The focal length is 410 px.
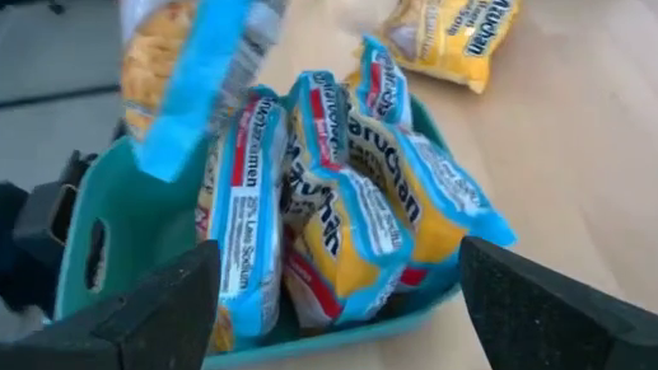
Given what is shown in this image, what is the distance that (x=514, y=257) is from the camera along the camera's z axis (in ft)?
0.306

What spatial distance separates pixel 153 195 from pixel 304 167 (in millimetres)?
141

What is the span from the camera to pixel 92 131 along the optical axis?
1.623 m

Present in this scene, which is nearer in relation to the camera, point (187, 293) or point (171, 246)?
point (187, 293)

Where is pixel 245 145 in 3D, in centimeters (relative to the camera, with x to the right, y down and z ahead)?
(-4.1, -1.9, 19.8)

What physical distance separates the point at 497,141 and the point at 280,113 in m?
0.187

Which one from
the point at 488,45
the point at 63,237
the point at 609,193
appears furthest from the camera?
the point at 488,45

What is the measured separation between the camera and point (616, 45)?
1.235 feet

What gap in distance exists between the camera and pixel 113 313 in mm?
64

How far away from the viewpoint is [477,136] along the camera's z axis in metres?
0.330

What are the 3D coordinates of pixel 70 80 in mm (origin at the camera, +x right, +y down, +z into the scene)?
(-1212, -490, 1864)

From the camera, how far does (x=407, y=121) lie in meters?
0.215

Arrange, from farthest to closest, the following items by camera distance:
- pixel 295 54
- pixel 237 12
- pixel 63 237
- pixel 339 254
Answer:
pixel 295 54 > pixel 63 237 > pixel 339 254 > pixel 237 12

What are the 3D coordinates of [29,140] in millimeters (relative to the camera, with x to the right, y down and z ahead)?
(-1246, -186, 1638)

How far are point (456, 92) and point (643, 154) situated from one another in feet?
0.455

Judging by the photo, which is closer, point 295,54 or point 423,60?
point 423,60

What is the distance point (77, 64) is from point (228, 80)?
2245 millimetres

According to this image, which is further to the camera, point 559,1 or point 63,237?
point 559,1

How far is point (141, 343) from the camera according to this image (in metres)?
0.059

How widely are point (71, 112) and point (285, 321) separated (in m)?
1.875

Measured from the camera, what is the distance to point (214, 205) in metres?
0.185

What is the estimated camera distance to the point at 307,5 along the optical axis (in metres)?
0.479

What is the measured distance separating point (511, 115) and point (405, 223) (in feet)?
0.669
